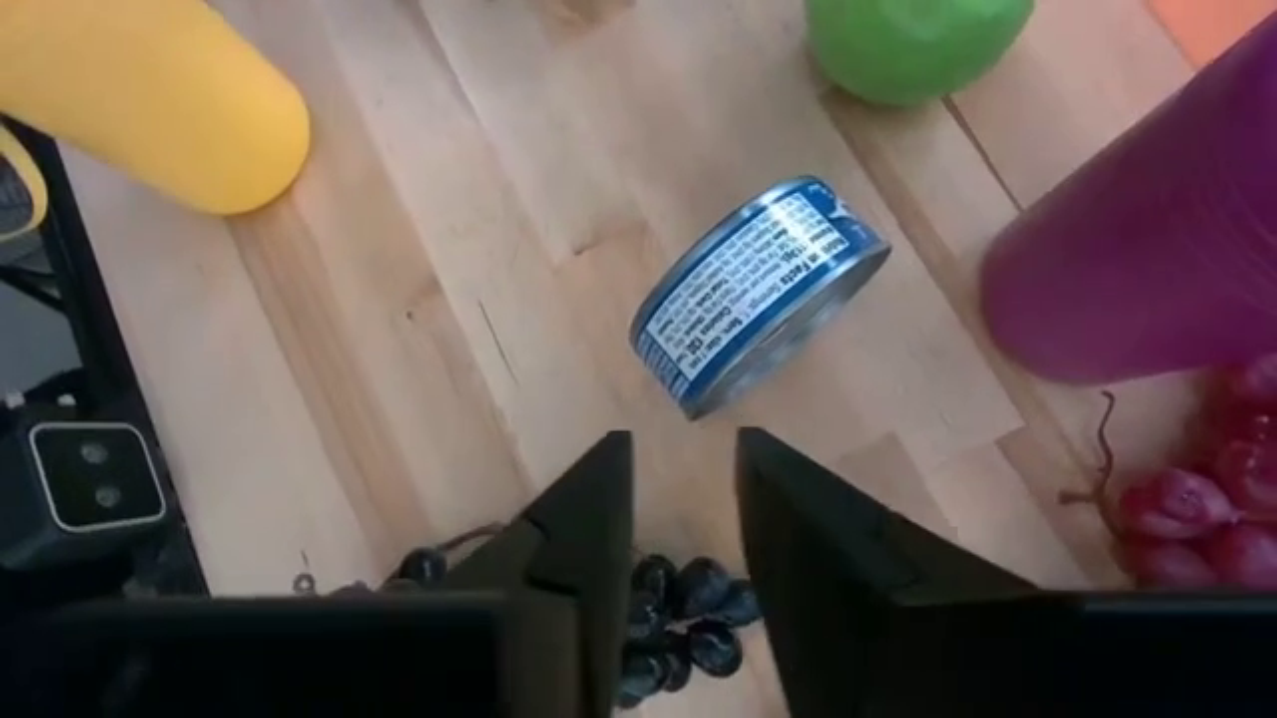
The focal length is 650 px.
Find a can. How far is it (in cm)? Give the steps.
Pixel: (759, 296)
Edge pixels: (657, 380), (845, 204)
Span in pixels = √((845 - 657)² + (380 - 204)²) = 258 px
Actual span ≈ 7.7 cm
Distance = focal length × actual span / span in pixels = 650 × 7.7 / 258 = 19.4 cm
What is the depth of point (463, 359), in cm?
27.1
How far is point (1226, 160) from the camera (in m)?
0.131
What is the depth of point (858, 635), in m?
0.062
